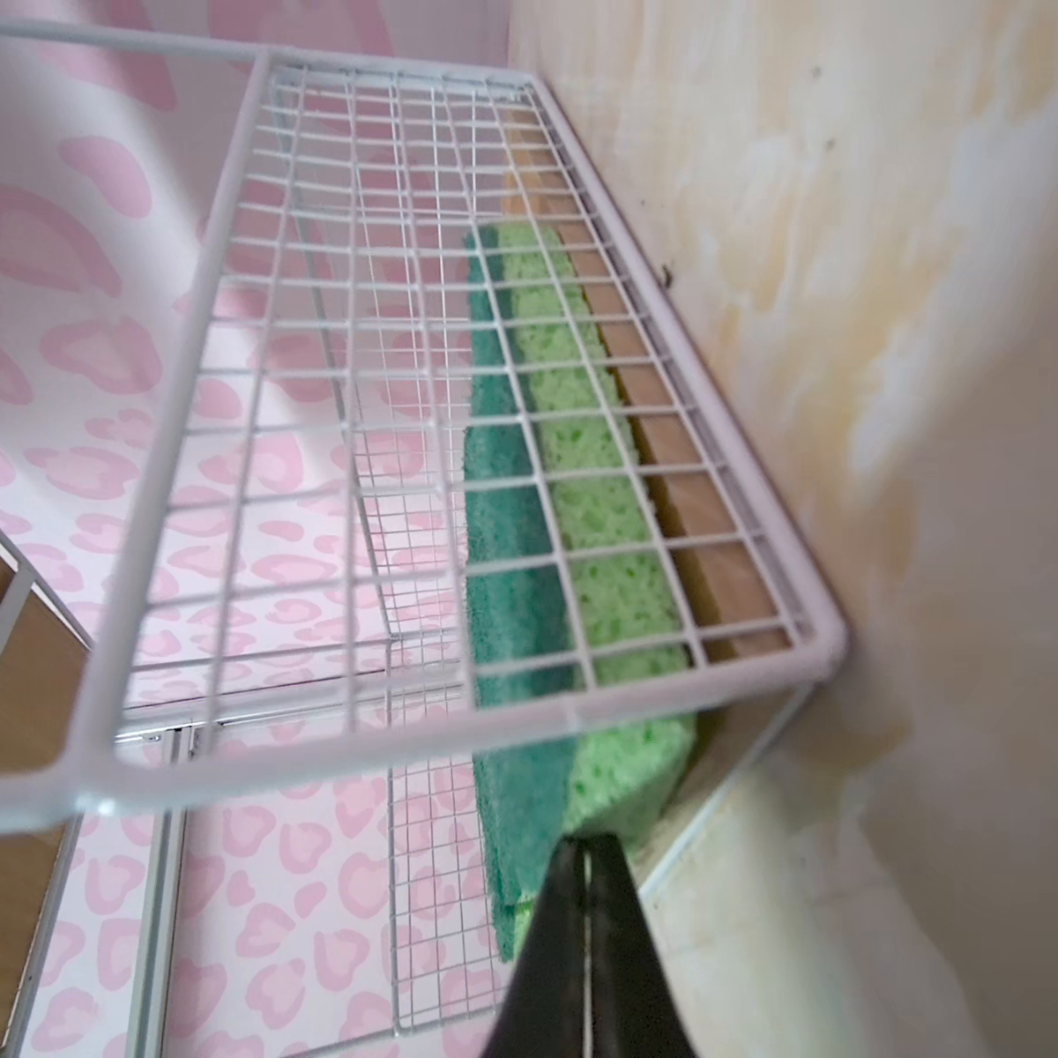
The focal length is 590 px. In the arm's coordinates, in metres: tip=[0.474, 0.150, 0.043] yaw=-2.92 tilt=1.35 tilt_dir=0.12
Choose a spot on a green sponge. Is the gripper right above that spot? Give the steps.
Green sponge: at (596, 795)
Going straight down, the gripper lands at: (749, 833)
Gap right in the image: about 0.005 m, after correcting for the viewing angle (in raw pixels, the point is left of the landing spot)
Gap up in the image: about 0.018 m
Image right, in the arm's axes = (cos(yaw), sin(yaw)) = (cos(-2.92), sin(-2.92)) = (-0.976, -0.220)
Image up, in the arm's axes = (-sin(yaw), cos(yaw)) = (0.220, -0.976)
Move = gap right * image right + gap up * image up = 0.005 * (-0.976, -0.220) + 0.018 * (0.220, -0.976) = (-0.001, -0.019) m
Goal = tip + move = (0.474, 0.150) + (-0.001, -0.019) = (0.473, 0.131) m
Distance to move = sqrt((-0.001)^2 + (-0.019)^2) = 0.019 m
Lined up (within 0.02 m)? 0.019 < 0.02, so yes
